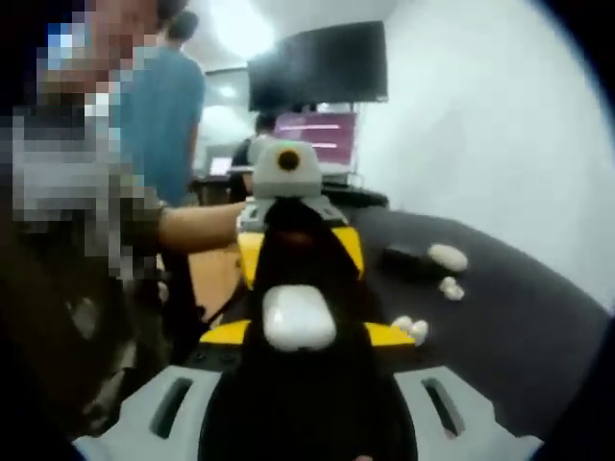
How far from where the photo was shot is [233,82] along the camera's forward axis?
6.739ft

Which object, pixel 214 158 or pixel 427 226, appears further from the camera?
pixel 214 158

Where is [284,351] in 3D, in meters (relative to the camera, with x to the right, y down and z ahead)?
(-0.012, 0.065, 0.097)

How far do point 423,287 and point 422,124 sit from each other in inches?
41.74

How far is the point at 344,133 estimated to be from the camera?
2.256 ft

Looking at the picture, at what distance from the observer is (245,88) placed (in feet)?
6.974

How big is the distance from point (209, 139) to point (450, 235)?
2.743m

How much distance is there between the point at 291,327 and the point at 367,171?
5.936ft

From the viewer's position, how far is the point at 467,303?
0.156 meters

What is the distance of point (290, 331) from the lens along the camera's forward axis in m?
0.101

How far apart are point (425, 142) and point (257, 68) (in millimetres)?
936

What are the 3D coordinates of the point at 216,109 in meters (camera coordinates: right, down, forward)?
(-1.206, -1.634, 2.152)

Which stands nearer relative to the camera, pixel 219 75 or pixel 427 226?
pixel 427 226

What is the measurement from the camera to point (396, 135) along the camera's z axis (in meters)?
1.159

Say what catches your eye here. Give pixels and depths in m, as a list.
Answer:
- monitor (322, 62): 0.583 m
- white case (447, 255): 0.229 m

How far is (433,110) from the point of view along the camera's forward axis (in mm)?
749

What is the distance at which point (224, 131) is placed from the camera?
226.2 cm

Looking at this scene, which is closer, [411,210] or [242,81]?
[411,210]
